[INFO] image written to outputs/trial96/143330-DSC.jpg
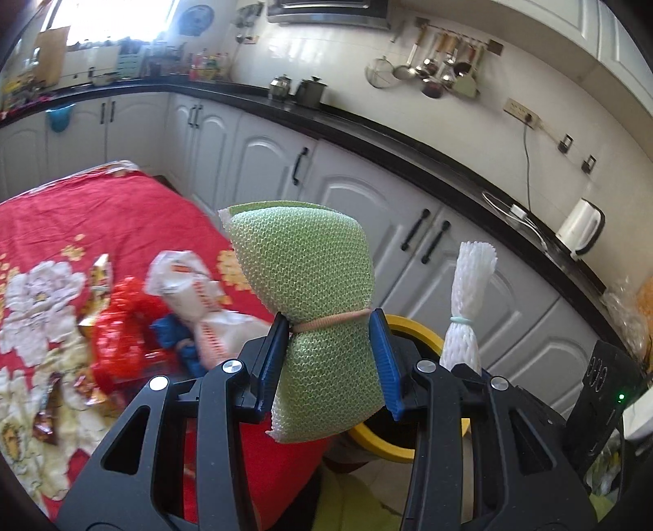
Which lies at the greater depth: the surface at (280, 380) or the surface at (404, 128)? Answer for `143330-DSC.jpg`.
The surface at (404, 128)

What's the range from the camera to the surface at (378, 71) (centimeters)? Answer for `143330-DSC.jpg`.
93.2 centimeters

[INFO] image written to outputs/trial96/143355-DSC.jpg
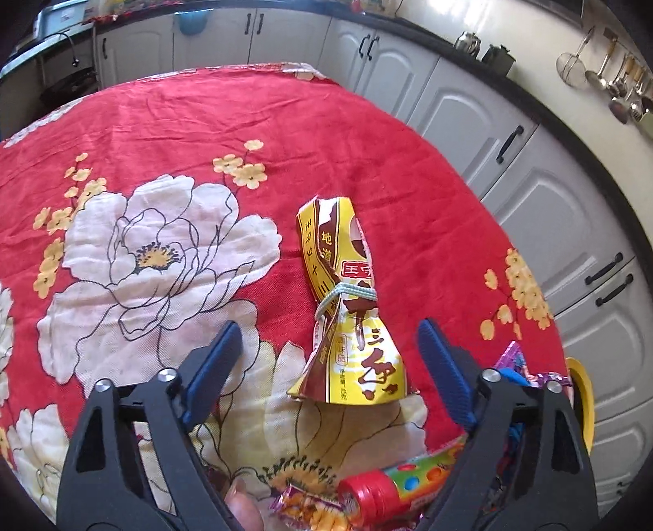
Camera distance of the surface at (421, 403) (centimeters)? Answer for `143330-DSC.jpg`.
6.4 centimeters

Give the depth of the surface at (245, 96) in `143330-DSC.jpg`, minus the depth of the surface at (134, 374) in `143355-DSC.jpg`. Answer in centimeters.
79.5 centimeters

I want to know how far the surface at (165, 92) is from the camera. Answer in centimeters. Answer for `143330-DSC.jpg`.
105.0 centimeters

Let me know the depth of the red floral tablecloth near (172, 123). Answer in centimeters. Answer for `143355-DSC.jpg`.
19.5 centimeters

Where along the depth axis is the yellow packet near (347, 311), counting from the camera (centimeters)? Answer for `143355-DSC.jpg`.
11.6 centimeters

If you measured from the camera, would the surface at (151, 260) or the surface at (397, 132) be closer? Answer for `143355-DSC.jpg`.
The surface at (151, 260)

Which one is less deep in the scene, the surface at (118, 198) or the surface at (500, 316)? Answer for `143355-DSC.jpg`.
The surface at (118, 198)

